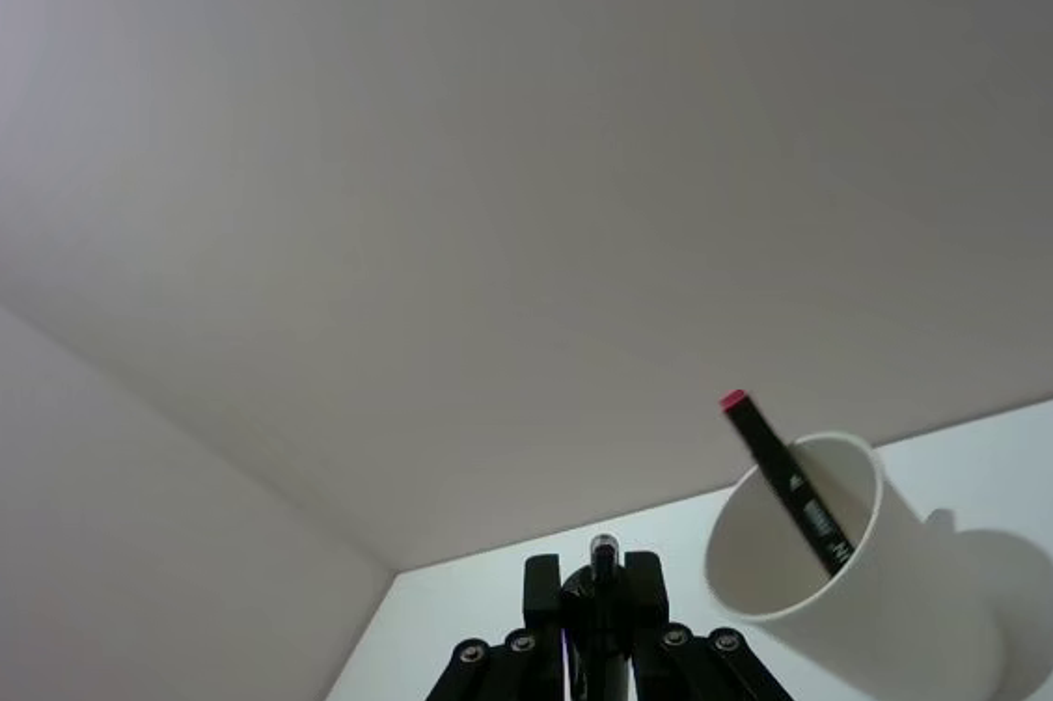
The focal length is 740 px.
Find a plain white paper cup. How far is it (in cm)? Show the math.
Pixel: (901, 625)
Endpoints: (820, 665), (911, 509)
Apparent span = √((911 − 820)² + (665 − 509)²) = 181 px
Real span ≈ 7.4 cm
Depth = focal length × real span / apparent span = 740 × 7.4 / 181 = 30.3 cm
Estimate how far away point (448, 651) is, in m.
0.716
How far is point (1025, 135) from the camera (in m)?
0.294
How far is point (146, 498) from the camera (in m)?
0.778
